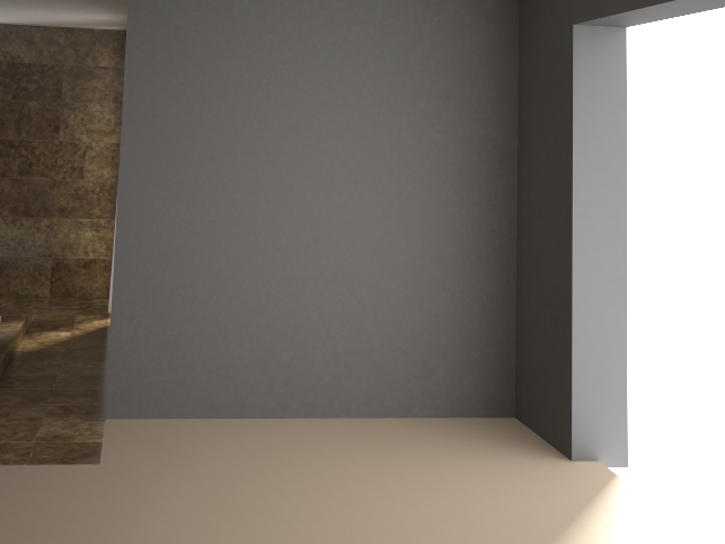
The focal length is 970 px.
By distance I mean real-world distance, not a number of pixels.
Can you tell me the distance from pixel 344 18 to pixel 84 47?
419 centimetres

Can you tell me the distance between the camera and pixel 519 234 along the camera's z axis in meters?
5.92

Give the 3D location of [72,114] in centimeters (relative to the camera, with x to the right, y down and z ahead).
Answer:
(-271, -142, 891)

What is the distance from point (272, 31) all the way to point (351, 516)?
2.58m

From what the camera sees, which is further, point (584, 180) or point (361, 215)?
point (361, 215)

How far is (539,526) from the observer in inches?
177

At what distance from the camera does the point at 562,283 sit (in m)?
5.38

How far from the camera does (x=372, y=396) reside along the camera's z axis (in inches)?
232

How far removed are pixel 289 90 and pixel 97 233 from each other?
13.7 feet

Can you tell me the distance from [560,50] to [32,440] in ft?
11.1

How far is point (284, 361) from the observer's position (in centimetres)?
575

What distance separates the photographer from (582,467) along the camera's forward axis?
5.29 meters

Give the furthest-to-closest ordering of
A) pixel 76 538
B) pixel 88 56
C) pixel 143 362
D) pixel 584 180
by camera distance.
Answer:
pixel 88 56
pixel 143 362
pixel 584 180
pixel 76 538

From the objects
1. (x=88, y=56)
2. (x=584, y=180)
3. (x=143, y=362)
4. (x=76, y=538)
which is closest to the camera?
(x=76, y=538)

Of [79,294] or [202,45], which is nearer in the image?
[202,45]

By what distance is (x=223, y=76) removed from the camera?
5440 millimetres

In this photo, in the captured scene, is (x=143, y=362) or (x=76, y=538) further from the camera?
(x=143, y=362)

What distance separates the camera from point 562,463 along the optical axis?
5.34 metres

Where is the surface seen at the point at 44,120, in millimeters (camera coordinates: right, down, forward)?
(-2957, -1359, 8859)

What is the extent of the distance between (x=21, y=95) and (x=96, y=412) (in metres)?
4.24

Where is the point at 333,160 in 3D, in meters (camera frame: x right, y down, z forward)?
(-0.16, -0.63, 5.65)

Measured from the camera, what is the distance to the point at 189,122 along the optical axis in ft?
17.8

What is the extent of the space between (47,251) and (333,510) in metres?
5.43
